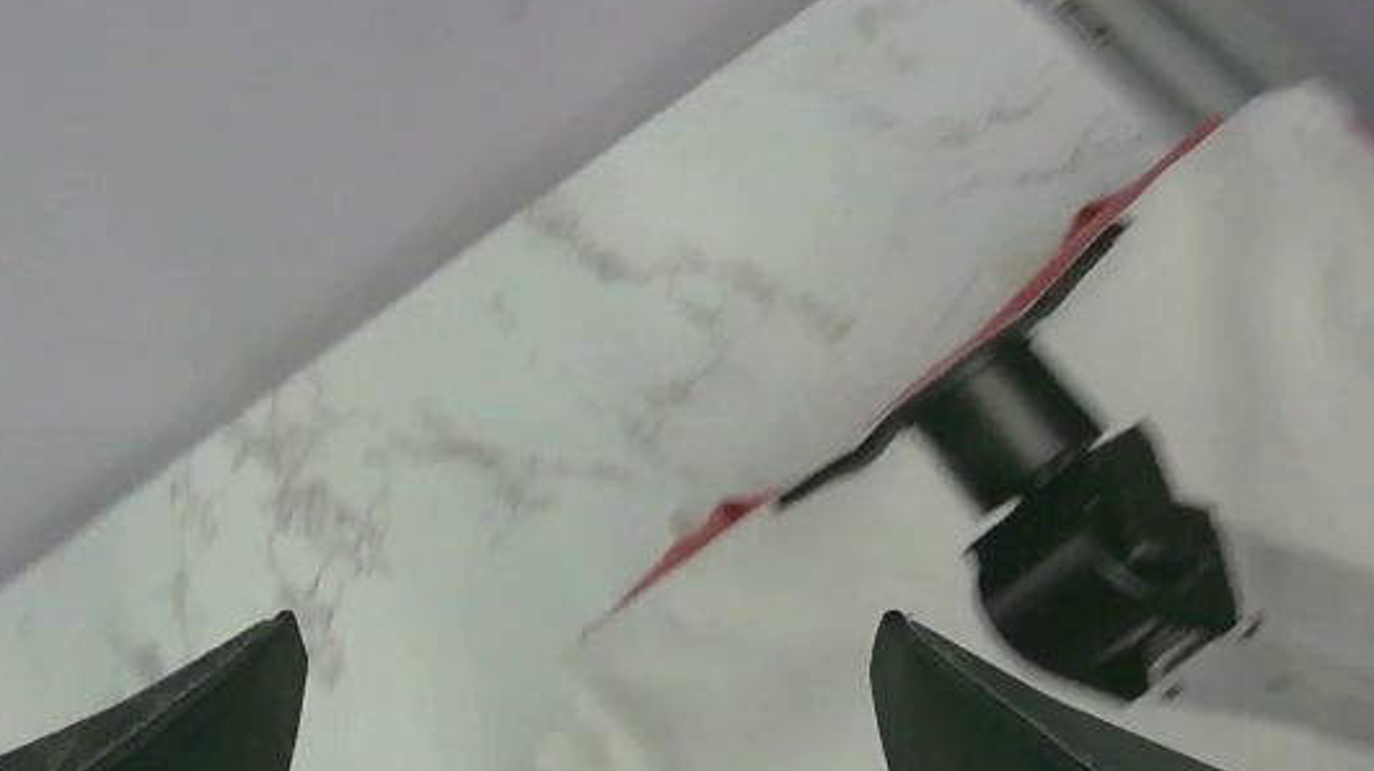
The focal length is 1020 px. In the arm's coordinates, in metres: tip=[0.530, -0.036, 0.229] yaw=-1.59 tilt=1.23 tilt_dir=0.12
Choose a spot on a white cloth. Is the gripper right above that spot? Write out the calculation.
White cloth: at (1256, 322)
Where the gripper would land: (749, 732)
Offset right in the image: about 0.128 m
Offset up in the image: about 0.092 m
Image right, in the arm's axes = (cos(yaw), sin(yaw)) = (cos(-1.59), sin(-1.59)) = (-0.019, -1.000)
Image up, in the arm's axes = (-sin(yaw), cos(yaw)) = (1.000, -0.019)
Move = offset right * image right + offset up * image up = 0.128 * (-0.019, -1.000) + 0.092 * (1.000, -0.019) = (0.090, -0.130) m
Goal = tip + move = (0.530, -0.036) + (0.090, -0.130) = (0.620, -0.166) m
Distance to move = sqrt(0.090^2 + (-0.130)^2) = 0.158 m
Lined up (within 0.02 m)? 0.158 >= 0.02, so no
